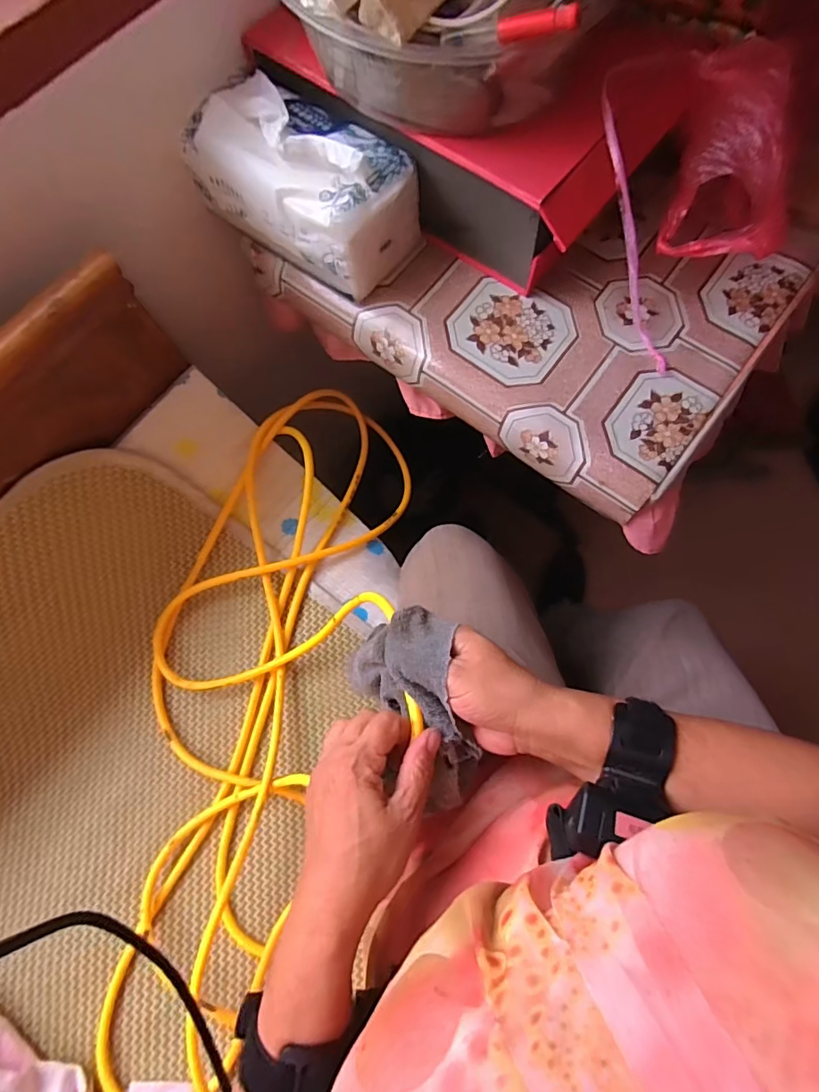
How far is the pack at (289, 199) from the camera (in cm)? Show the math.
Edge pixels: (192, 116), (418, 251)
Actual size ~ 21.1 cm
Size in the image = sqrt((418 - 192)**2 + (251 - 116)**2) = 263 px
Focal length ~ 510 px
Depth = focal length * actual size / size in the image = 510 * 21.1 / 263 = 40.9 cm
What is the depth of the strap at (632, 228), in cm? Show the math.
Edge pixels: (602, 92), (661, 373)
Actual size ~ 21.8 cm
Size in the image = sqrt((661 - 602)**2 + (373 - 92)**2) = 287 px
Depth = focal length * actual size / size in the image = 510 * 21.8 / 287 = 38.7 cm
